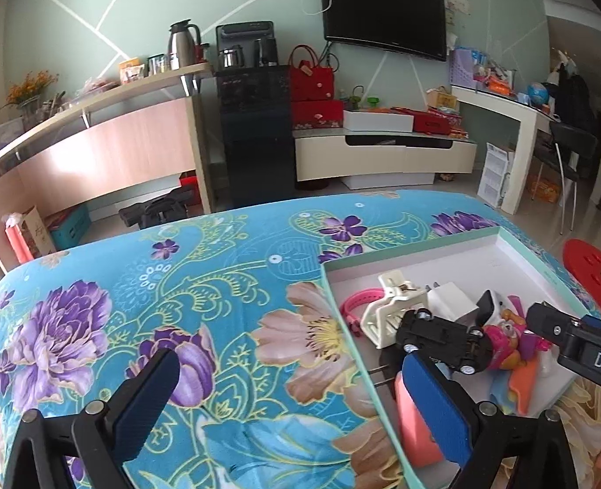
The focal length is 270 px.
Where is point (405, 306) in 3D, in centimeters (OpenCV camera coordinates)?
(7.9, 4.5, 18.6)

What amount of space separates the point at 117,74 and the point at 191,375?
5.345ft

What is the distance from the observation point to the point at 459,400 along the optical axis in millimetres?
65

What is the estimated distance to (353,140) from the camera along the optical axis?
52.57 inches

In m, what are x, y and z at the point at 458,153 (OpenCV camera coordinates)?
(1.062, -0.634, 1.519)

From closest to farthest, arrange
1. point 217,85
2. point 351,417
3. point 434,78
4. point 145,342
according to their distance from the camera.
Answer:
point 351,417 → point 145,342 → point 217,85 → point 434,78

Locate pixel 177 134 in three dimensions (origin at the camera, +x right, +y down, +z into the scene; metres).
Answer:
(-0.611, -0.569, 1.185)

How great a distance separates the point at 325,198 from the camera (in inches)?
17.27

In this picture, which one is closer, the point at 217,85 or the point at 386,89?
the point at 217,85

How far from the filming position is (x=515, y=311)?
206mm

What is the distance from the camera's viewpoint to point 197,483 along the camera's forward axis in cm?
12.0

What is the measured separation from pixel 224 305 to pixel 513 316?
0.289 metres

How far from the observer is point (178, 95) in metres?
1.248

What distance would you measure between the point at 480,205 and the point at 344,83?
135.0cm

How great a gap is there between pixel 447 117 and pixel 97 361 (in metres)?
2.087

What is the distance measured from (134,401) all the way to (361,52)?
1874mm

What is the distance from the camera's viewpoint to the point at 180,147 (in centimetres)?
122.6

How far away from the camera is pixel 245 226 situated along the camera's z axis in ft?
1.237

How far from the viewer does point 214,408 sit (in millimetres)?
174

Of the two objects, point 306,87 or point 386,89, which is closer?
point 306,87

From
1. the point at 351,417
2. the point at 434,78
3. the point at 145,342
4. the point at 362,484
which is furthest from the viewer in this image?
the point at 434,78

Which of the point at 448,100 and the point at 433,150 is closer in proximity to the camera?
the point at 433,150

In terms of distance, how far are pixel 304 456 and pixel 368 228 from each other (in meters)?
0.296
